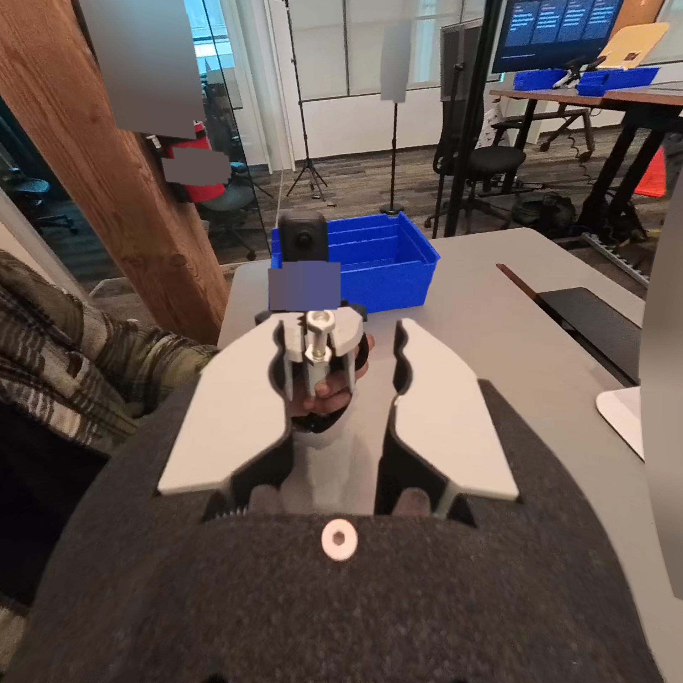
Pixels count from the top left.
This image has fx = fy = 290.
How far does the camera sit from the surface at x=258, y=152?
Around 13.6 ft.
Which one is closer up, the surface at x=612, y=88 or the surface at x=269, y=63?
The surface at x=612, y=88.
Q: distance between the surface at x=258, y=152 and the surface at x=269, y=63?
Around 3.2 ft.
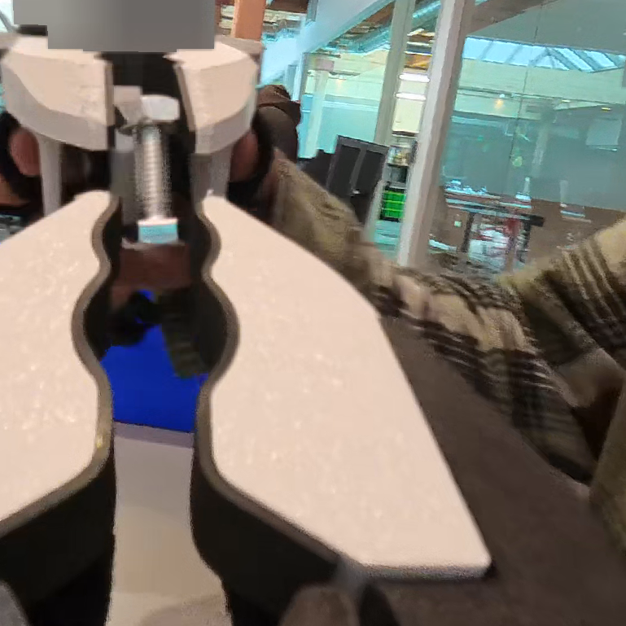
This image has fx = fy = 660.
How far does the camera sit from the surface at x=586, y=190?
Around 12.7 ft.
Which one is closer up, the surface at x=546, y=528 or the surface at x=247, y=99?
The surface at x=546, y=528.
Q: distance between the surface at x=586, y=190 and the surface at x=247, y=99?
Around 13.1 ft.
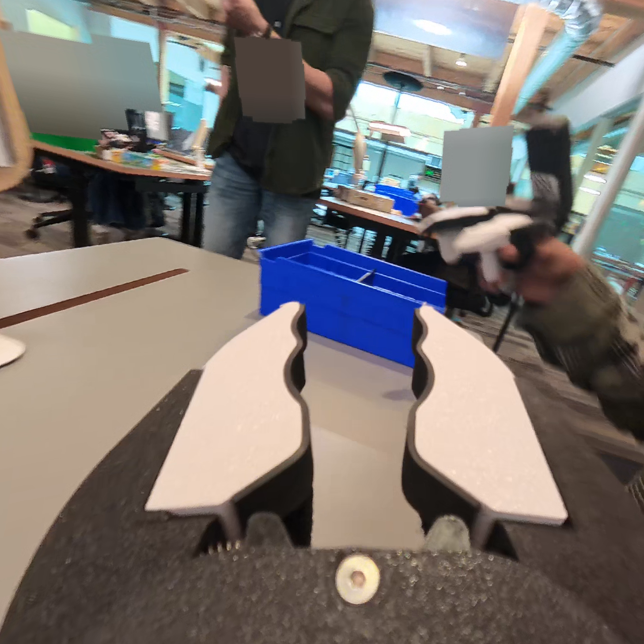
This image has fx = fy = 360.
How far does the camera sit from the surface at x=585, y=242?
Around 11.4 ft.
Which one is closer up, the surface at x=183, y=479 or the surface at x=448, y=350?
The surface at x=183, y=479.
Q: distance between the surface at x=343, y=619 and the surface at x=343, y=427?
Around 1.1 ft.
